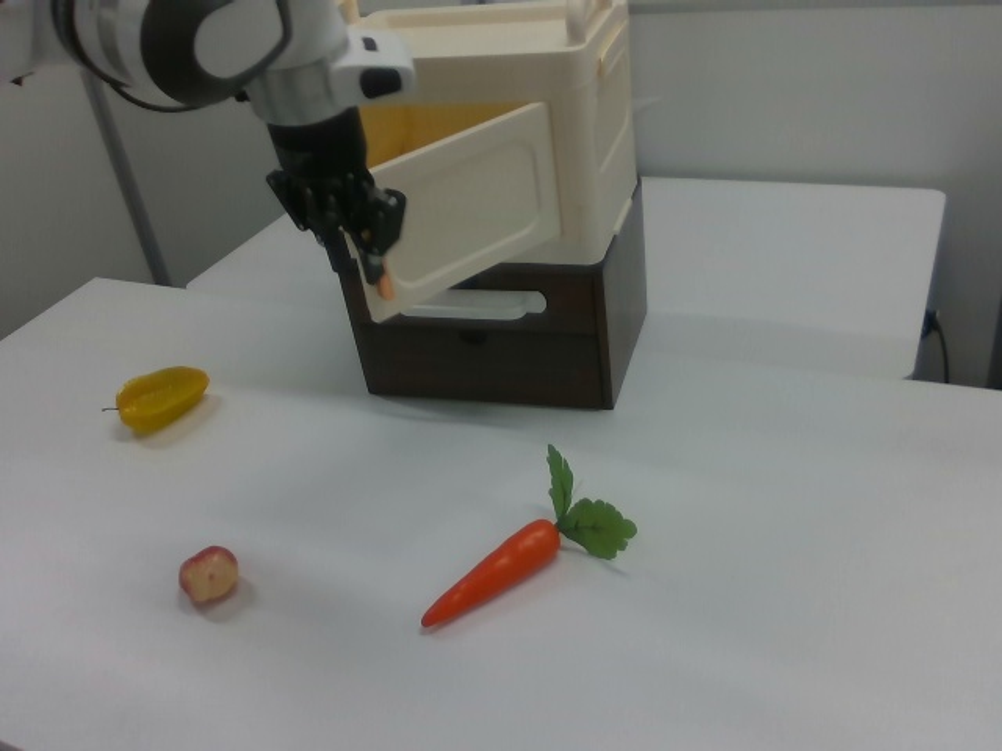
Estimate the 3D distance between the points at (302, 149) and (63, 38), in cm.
18.4
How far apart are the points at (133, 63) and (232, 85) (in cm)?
6.3
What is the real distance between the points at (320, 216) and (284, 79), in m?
0.158
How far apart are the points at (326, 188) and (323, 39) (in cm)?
14.4
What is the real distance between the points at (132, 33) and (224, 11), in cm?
6.0
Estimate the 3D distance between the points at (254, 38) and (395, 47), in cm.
14.4
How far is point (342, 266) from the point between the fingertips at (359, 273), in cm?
1.9
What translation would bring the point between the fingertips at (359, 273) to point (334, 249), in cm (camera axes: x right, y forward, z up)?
-2.1, -1.3, 2.0
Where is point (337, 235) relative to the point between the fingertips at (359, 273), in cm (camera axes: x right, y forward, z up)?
-1.8, -1.5, 3.3
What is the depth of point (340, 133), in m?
0.757
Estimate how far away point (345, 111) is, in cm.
76.5
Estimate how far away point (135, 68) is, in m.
0.623
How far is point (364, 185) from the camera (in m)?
0.800
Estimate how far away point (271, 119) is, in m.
0.737
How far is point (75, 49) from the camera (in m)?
0.657
